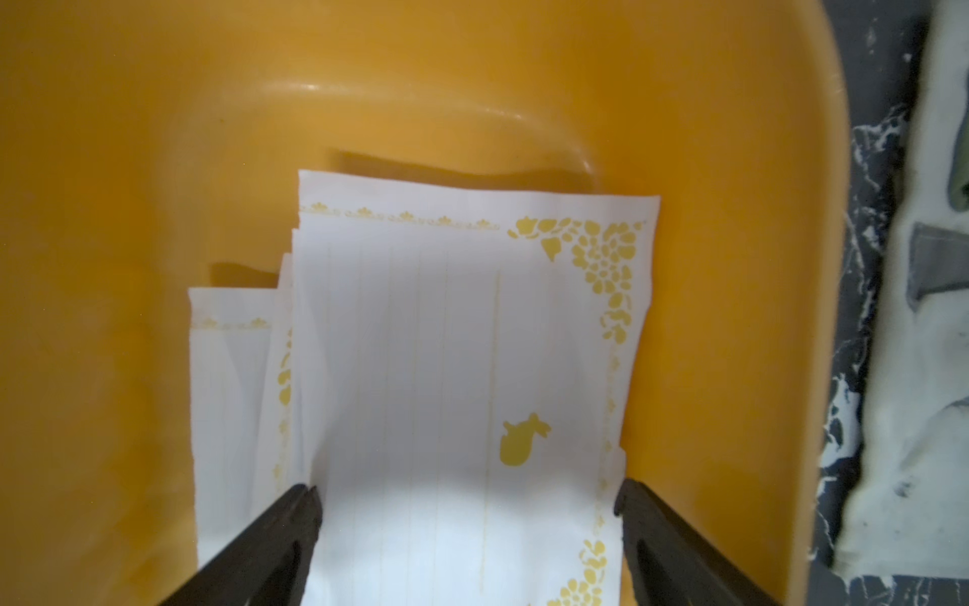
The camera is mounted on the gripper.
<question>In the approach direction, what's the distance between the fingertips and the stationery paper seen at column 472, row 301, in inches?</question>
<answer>0.9 inches</answer>
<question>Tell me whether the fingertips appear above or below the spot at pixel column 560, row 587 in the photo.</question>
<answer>above</answer>
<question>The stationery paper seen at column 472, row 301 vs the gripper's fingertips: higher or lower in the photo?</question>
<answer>higher</answer>
